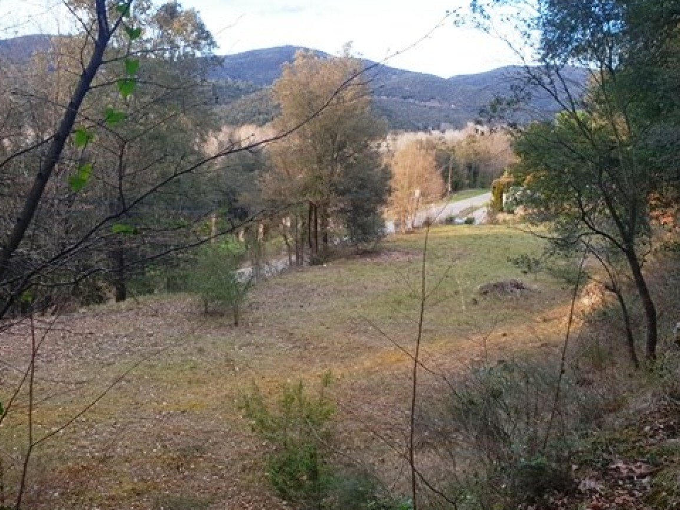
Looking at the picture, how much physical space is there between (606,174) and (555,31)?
1.99 meters

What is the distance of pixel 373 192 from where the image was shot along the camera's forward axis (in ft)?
68.4

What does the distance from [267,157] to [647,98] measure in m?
14.2

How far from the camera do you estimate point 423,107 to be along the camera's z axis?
63.1 ft

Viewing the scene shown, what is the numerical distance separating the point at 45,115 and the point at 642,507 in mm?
3356

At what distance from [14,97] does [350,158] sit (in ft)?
57.8

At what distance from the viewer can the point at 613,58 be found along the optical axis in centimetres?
826

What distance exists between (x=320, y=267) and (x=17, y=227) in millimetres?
18374

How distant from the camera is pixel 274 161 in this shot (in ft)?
64.2

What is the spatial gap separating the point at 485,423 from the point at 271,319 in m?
8.78

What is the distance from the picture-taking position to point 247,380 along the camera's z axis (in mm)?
8885

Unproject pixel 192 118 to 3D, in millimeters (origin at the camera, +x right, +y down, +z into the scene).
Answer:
(-4029, -3738, 15865)

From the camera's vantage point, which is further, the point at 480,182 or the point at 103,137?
the point at 480,182

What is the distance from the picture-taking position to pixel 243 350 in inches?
409

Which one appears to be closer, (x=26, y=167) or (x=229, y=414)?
(x=26, y=167)

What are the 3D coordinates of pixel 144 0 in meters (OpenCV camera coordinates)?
(-4.21, -5.48, 12.49)

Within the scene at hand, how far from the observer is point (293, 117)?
59.2ft

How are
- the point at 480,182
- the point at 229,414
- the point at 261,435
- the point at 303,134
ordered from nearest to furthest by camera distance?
1. the point at 261,435
2. the point at 229,414
3. the point at 303,134
4. the point at 480,182

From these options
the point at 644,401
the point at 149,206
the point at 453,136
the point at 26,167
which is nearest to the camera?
the point at 26,167

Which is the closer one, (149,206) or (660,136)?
(149,206)

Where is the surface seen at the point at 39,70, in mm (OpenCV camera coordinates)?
(-1822, -1120, 3527)

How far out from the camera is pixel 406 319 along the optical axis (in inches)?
500

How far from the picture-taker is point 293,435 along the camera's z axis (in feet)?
19.1
